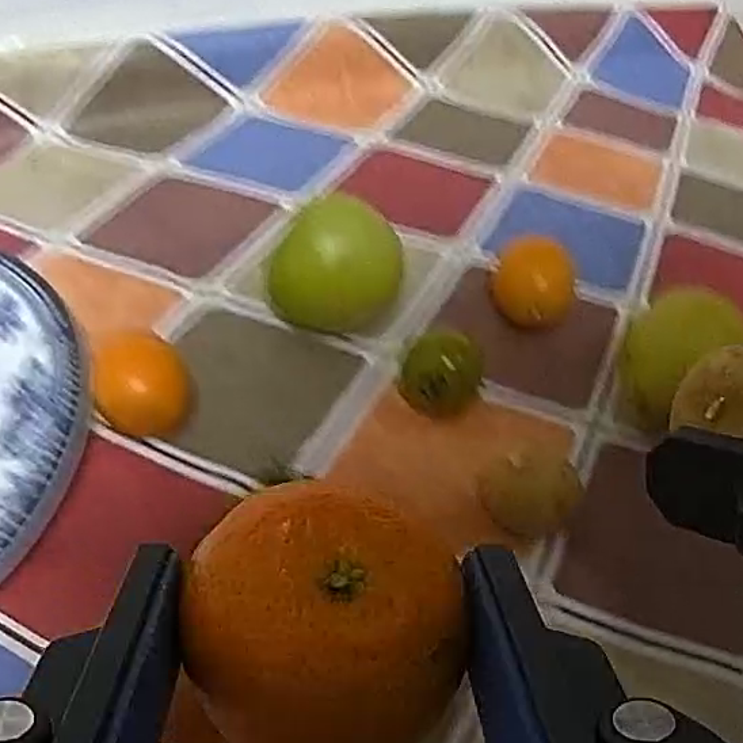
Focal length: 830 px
The real-world width of the green fruit @ (x=334, y=273) is close to 4.5 centimetres.
To fit around the small fruit @ (x=439, y=370), the fingers should spread 2.8 centimetres.
The picture puts the green fruit @ (x=334, y=273) at a depth of 28.2 centimetres.
The width of the orange @ (x=530, y=285) is 3.2 centimetres.
